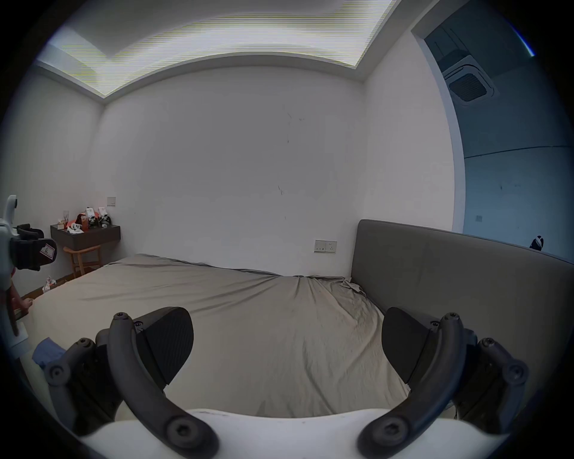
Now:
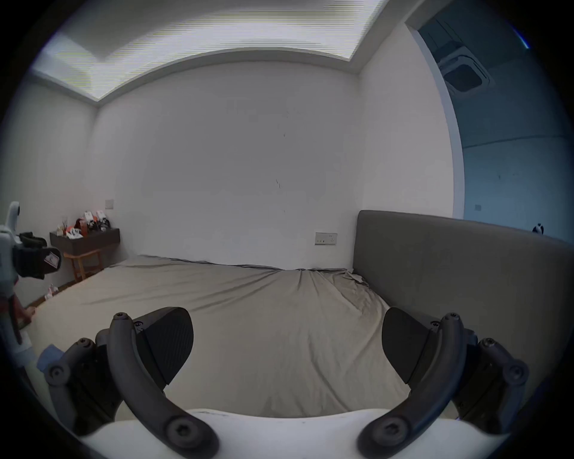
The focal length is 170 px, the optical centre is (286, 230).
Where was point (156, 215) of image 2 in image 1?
[158, 215]
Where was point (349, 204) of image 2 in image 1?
[348, 214]
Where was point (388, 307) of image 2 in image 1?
[384, 317]
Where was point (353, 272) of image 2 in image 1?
[351, 280]
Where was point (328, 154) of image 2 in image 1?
[331, 162]
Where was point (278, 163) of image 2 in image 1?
[281, 169]
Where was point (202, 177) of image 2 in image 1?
[205, 180]
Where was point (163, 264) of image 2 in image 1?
[162, 265]
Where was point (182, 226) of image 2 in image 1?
[183, 227]
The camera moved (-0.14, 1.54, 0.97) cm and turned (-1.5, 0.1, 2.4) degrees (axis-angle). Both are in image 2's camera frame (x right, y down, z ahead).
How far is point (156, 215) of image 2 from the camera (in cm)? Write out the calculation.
In image 1: (158, 215)
Lens distortion: too large to triangulate
Estimated depth: about 118.0 cm
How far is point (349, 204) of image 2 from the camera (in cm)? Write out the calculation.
In image 1: (348, 214)
Lens distortion: small
Corrected for the turn = (348, 214) rotated by (1.5, -0.1, -2.4) degrees = (347, 207)
Disparity in y = 207 - 204 = 3 px, too small to triangulate
Estimated depth: about 127.5 cm
